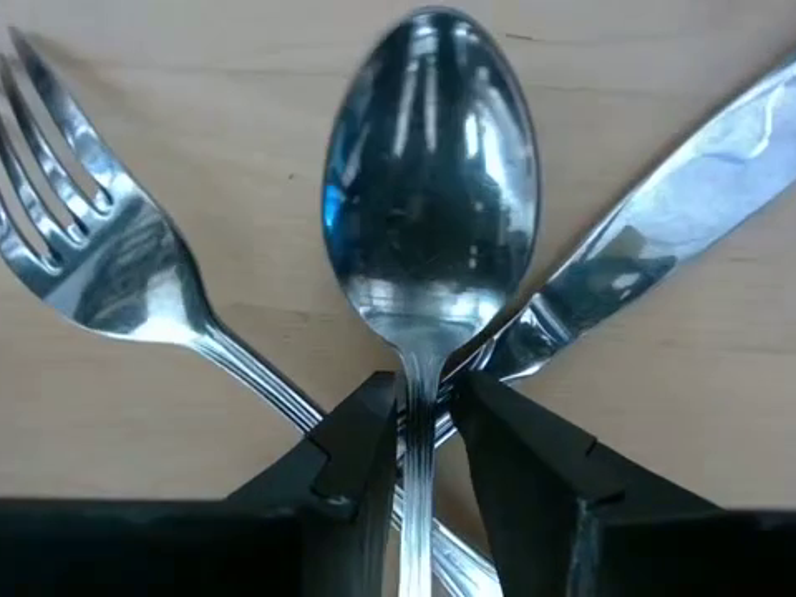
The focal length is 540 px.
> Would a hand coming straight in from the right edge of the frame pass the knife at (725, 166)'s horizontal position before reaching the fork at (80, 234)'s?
Yes
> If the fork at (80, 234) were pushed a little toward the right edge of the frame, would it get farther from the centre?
No
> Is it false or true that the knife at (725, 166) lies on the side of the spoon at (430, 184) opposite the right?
False
